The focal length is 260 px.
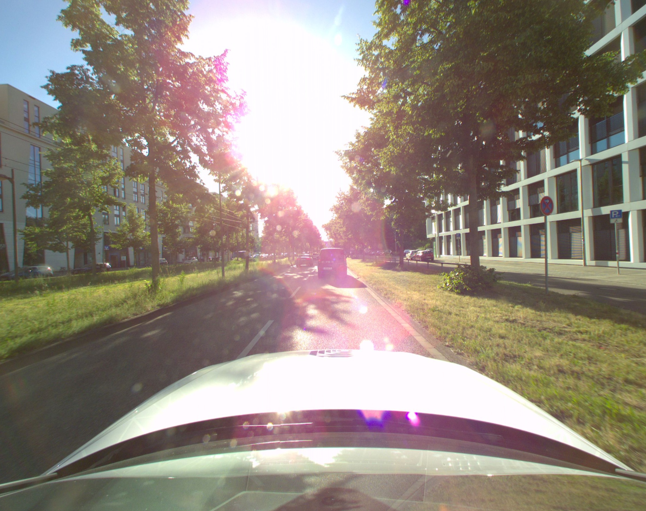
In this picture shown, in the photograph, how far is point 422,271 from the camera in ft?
52.6

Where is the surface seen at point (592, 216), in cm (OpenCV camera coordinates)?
(1783, -254, 1700)

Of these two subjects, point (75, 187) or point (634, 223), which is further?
point (75, 187)

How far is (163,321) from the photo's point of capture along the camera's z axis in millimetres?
6196

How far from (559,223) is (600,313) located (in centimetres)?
1917

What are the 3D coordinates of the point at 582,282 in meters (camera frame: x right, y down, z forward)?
(11.00, 1.14, 10.94)

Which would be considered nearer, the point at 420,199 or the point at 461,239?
the point at 420,199

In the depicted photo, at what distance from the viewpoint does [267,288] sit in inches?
449

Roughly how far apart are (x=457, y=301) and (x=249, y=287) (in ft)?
27.8

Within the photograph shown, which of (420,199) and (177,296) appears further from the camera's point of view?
(420,199)

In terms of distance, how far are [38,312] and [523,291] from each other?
1327cm

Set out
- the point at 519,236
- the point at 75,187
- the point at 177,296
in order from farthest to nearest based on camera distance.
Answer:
1. the point at 519,236
2. the point at 75,187
3. the point at 177,296

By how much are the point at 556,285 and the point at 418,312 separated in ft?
26.5

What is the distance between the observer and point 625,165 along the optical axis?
14761 millimetres

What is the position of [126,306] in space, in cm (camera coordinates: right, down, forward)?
(-495, 126, 674)

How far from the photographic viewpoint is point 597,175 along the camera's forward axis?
17.1m

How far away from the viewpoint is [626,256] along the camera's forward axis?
15234 millimetres

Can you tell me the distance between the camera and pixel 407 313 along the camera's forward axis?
20.0 ft

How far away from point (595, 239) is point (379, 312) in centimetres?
1985

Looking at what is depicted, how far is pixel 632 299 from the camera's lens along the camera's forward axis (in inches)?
285

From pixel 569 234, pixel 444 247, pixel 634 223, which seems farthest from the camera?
pixel 444 247

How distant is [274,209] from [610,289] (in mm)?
23415

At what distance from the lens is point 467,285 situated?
27.5 ft
